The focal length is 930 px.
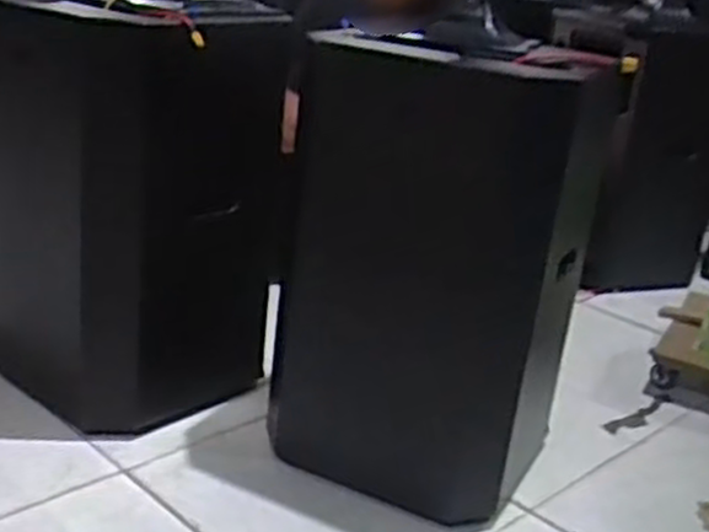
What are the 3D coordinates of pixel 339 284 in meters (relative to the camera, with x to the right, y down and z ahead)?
(-0.019, 0.023, 1.183)

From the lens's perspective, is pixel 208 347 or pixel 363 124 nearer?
pixel 363 124

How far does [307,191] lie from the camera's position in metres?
1.170

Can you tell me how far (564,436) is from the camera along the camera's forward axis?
1.410 metres

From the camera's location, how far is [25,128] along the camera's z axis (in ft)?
3.995

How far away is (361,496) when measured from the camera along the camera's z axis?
4.011ft

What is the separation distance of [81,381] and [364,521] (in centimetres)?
42.5

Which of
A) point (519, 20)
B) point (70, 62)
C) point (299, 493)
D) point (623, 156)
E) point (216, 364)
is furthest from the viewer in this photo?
point (519, 20)

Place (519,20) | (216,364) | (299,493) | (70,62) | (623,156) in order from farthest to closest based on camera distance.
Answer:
(519,20), (623,156), (216,364), (299,493), (70,62)

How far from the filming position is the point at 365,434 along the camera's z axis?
1207 mm

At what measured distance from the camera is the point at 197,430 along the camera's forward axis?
134.8 cm

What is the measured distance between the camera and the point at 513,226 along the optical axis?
3.568 ft

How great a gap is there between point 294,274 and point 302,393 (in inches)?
6.36

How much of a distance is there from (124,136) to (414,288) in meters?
0.407

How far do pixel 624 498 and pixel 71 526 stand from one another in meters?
0.741

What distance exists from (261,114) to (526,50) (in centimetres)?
35.9

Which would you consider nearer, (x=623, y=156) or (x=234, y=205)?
(x=234, y=205)

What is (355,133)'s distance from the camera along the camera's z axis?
3.649ft

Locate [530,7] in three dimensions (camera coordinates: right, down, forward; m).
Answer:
(0.416, -0.614, 2.250)

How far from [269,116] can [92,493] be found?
21.85 inches

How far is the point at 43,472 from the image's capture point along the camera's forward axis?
1.214 m

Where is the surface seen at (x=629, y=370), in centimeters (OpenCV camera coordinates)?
(49.0, 18.6, 170.3)
